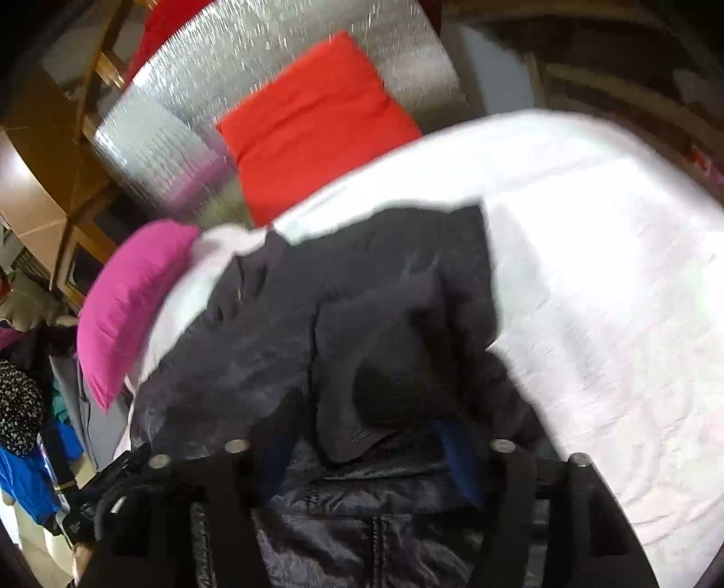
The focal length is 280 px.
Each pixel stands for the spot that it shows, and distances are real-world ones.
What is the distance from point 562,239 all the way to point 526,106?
0.760 metres

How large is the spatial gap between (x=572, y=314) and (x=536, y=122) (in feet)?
1.109

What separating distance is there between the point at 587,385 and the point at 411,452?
0.333ft

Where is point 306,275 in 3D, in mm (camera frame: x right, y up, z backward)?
(-57, 43, -266)

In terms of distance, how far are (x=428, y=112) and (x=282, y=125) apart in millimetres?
373

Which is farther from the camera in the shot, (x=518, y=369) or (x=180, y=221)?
(x=180, y=221)

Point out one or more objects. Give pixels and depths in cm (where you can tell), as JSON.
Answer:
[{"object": "pillow", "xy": [127, 308], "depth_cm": 33.3}, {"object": "jacket", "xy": [385, 362]}]

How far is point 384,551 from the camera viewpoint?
0.101 metres

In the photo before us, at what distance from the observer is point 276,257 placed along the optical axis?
1.075 feet

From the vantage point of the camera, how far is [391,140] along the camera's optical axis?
0.439 m

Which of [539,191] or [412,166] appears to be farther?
[412,166]

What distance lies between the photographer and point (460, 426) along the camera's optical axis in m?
0.089

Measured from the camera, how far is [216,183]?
68.6 cm

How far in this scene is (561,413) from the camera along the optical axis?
112mm

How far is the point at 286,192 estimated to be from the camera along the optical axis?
495mm

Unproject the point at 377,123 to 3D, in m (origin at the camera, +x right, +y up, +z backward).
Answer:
(0.022, 0.370, -0.431)

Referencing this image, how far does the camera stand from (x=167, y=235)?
0.360m

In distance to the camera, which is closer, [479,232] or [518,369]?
[518,369]
